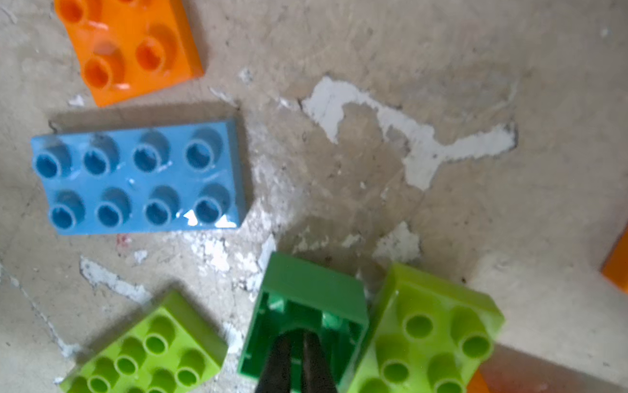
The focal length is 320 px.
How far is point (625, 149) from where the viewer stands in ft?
0.322

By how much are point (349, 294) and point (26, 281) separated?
5.01 inches

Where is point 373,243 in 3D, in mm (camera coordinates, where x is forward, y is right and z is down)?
(112, 19, 14)

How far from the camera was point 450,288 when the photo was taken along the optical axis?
10.1cm

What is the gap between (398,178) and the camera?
0.340 feet

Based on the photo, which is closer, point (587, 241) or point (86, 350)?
point (587, 241)

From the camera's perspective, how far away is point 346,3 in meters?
0.087

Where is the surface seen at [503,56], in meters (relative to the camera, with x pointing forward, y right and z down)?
(0.090, 0.052, -0.036)

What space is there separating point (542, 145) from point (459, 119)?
2.5 centimetres

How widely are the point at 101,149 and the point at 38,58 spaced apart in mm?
38

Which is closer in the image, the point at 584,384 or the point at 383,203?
the point at 383,203

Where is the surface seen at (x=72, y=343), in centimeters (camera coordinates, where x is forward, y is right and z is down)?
(13.4, -10.1, 5.7)

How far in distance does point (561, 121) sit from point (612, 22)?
2.5 centimetres

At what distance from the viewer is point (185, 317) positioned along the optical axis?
0.119 meters

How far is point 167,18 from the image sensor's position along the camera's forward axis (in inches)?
3.15

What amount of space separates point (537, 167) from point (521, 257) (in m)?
0.028

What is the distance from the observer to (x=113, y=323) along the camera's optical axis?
13.0 cm

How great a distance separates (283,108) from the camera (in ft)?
0.319

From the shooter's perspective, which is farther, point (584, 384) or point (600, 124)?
point (584, 384)

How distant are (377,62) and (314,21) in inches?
0.82

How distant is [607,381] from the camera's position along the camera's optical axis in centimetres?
12.7
